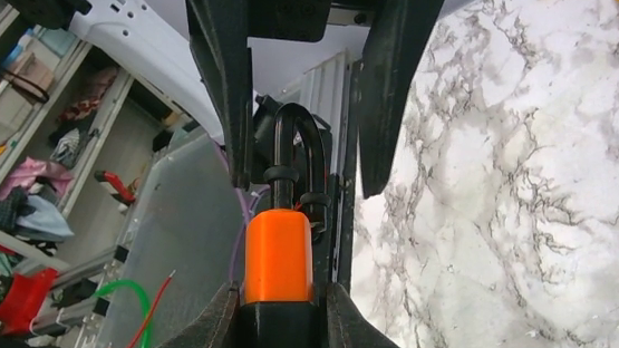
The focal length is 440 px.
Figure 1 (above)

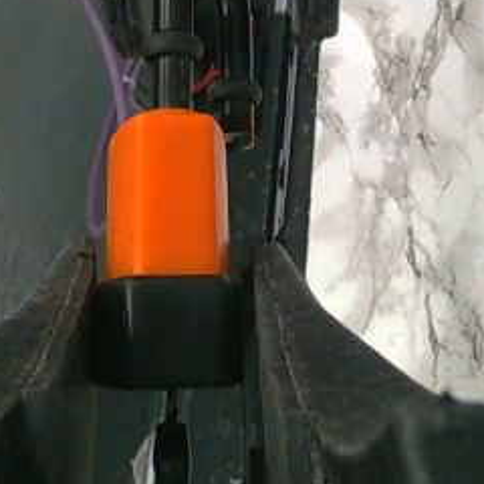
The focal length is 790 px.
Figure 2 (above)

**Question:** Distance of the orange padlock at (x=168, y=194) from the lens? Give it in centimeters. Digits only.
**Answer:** 11.8

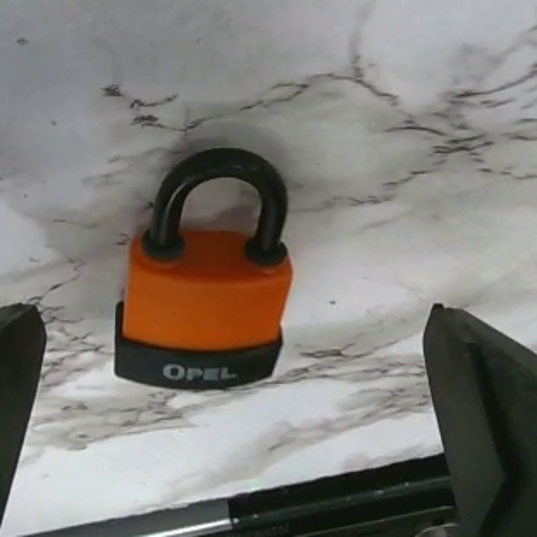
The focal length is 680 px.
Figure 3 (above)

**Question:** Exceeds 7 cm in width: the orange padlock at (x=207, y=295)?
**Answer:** No

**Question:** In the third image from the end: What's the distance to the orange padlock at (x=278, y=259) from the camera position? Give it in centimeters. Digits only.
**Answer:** 11.7

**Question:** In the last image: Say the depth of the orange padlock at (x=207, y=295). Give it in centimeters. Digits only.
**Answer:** 16.7

